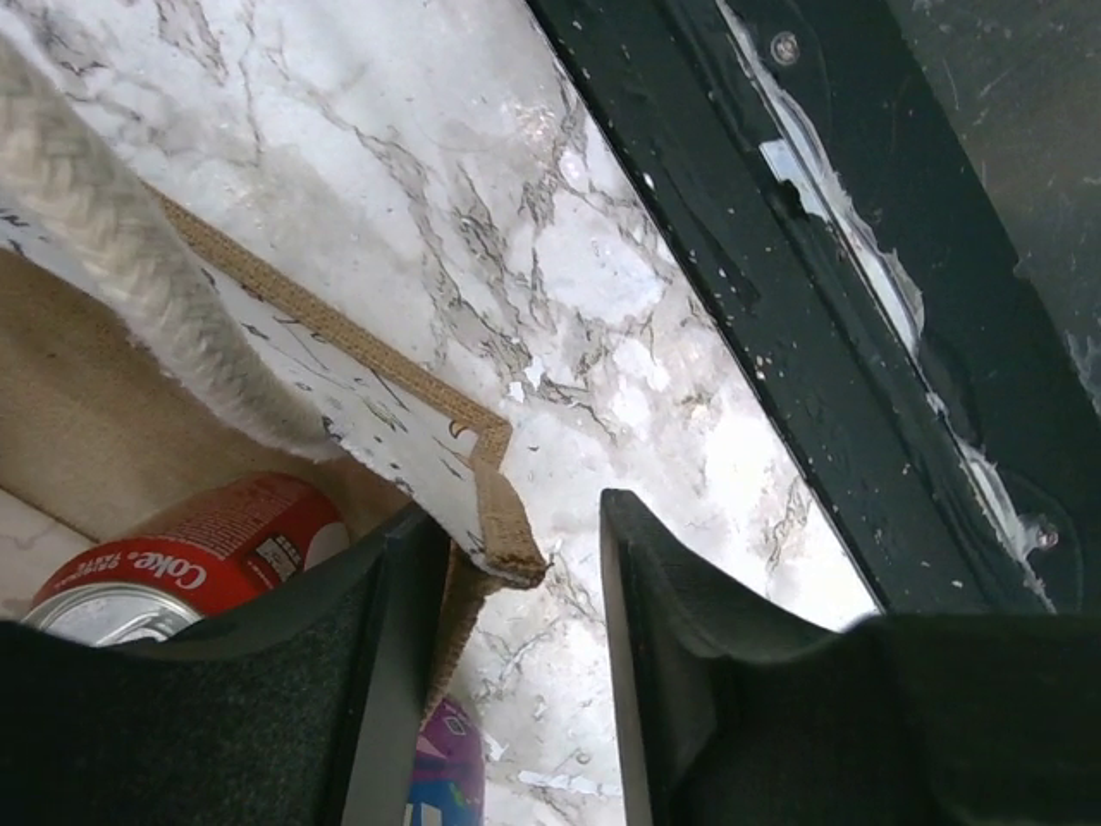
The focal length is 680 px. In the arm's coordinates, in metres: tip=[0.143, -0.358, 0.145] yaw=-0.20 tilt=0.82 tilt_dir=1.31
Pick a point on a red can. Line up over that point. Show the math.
Red can: at (231, 542)
Where the gripper would land: (517, 448)
Gap right in the image ≈ -0.082 m
Gap up in the image ≈ -0.018 m
Image right, in the arm's axes = (cos(yaw), sin(yaw)) = (cos(-0.20), sin(-0.20)) = (0.980, -0.199)
Image up, in the arm's axes = (-sin(yaw), cos(yaw)) = (0.199, 0.980)
Move = gap right · image right + gap up · image up = -0.082 · (0.980, -0.199) + (-0.018) · (0.199, 0.980) = (-0.084, -0.001) m
New position = tip + move = (0.143, -0.358) + (-0.084, -0.001) = (0.059, -0.359) m
Distance to move = √((-0.084)² + (-0.001)²) = 0.084 m
Lined up before the move (within 0.02 m)? 0.084 ≥ 0.02, so no
